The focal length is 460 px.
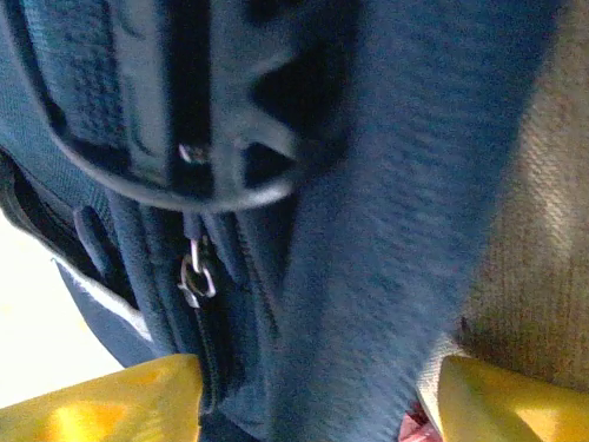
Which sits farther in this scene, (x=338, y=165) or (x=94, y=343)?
(x=94, y=343)

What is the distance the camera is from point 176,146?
6.9 cm

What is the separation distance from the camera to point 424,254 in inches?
2.22

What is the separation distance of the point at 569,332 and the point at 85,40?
0.282 feet

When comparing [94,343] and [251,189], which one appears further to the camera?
[94,343]

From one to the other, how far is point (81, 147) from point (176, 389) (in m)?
0.044

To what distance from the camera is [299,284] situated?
0.074 meters

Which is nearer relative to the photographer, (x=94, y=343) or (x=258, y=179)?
(x=258, y=179)

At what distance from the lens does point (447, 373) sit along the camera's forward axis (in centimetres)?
8.3

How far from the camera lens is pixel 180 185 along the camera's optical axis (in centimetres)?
7.2

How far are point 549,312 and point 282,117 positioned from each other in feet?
0.166

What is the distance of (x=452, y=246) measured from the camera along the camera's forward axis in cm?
5.5

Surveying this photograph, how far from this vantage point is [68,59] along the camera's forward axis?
0.072m

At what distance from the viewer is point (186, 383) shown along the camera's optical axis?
0.083m

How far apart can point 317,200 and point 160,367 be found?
0.045m

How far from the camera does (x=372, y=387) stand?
0.073m

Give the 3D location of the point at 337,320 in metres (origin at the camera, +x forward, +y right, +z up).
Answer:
(0.070, 0.007, -0.015)

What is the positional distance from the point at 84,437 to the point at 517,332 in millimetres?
72

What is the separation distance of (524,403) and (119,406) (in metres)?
0.063

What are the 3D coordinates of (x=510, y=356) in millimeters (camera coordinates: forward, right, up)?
(78, 37, -23)

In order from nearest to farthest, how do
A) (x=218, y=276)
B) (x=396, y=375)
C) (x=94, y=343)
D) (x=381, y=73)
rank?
1. (x=381, y=73)
2. (x=396, y=375)
3. (x=218, y=276)
4. (x=94, y=343)

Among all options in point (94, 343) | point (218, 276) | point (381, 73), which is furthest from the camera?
point (94, 343)

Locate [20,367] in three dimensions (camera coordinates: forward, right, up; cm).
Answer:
(63.9, -36.5, -19.4)
